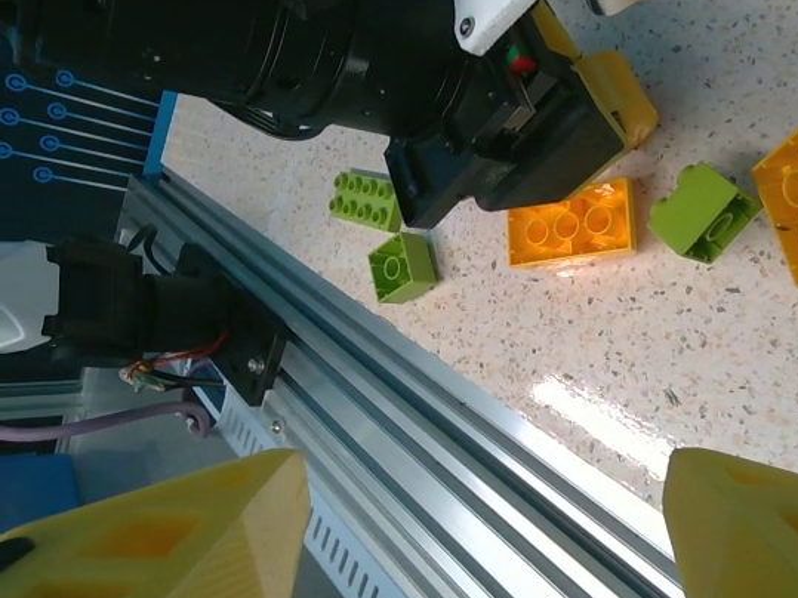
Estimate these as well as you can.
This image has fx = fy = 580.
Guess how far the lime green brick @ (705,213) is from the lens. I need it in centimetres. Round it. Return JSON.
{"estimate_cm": 21}

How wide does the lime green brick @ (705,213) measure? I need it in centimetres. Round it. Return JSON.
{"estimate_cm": 3}

